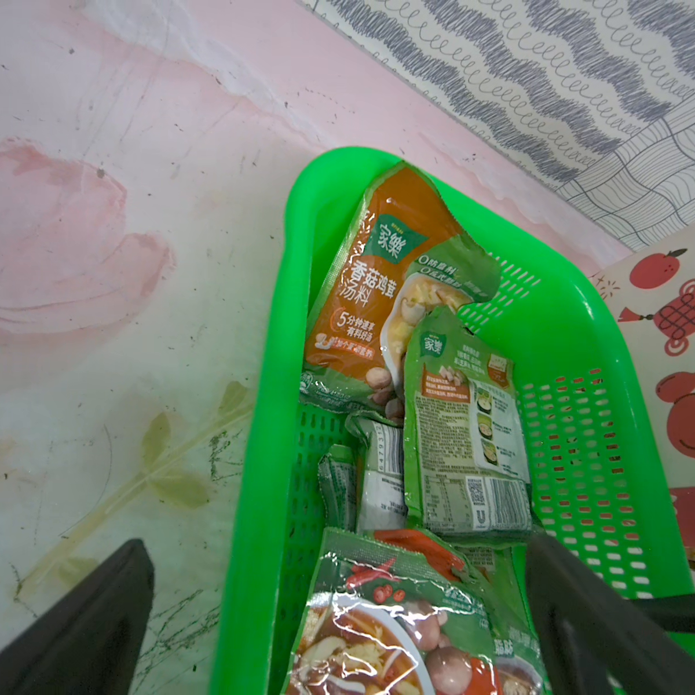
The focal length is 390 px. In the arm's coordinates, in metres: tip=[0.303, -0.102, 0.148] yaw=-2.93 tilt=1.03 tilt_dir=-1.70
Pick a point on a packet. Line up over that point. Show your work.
Packet: pixel (410, 264)
Going straight down, the gripper lands at: (286, 557)
Gap right in the picture: about 0.092 m
Gap up in the picture: about 0.162 m
Picture right, in the arm's axes = (cos(yaw), sin(yaw)) = (cos(-2.93), sin(-2.93)) = (-0.978, -0.210)
Picture up, in the arm's axes = (-sin(yaw), cos(yaw)) = (0.210, -0.978)
Move = gap right * picture right + gap up * picture up = 0.092 * (-0.978, -0.210) + 0.162 * (0.210, -0.978) = (-0.056, -0.178) m
Target = tip + move = (0.303, -0.102) + (-0.056, -0.178) = (0.247, -0.280) m
Distance to move = sqrt((-0.056)^2 + (-0.178)^2) = 0.187 m
Lined up before the move (within 0.02 m)? 0.187 >= 0.02, so no
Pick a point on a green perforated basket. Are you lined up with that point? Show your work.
Green perforated basket: pixel (603, 500)
Going straight down, the gripper lands at: (286, 557)
Gap right in the picture: about 0.231 m
Gap up in the picture: about 0.029 m
Picture right, in the arm's axes = (cos(yaw), sin(yaw)) = (cos(-2.93), sin(-2.93)) = (-0.978, -0.210)
Picture up, in the arm's axes = (-sin(yaw), cos(yaw)) = (0.210, -0.978)
Move = gap right * picture right + gap up * picture up = 0.231 * (-0.978, -0.210) + 0.029 * (0.210, -0.978) = (-0.220, -0.077) m
Target = tip + move = (0.303, -0.102) + (-0.220, -0.077) = (0.083, -0.179) m
Distance to move = sqrt((-0.220)^2 + (-0.077)^2) = 0.233 m
Lined up (within 0.02 m)? 0.233 >= 0.02, so no
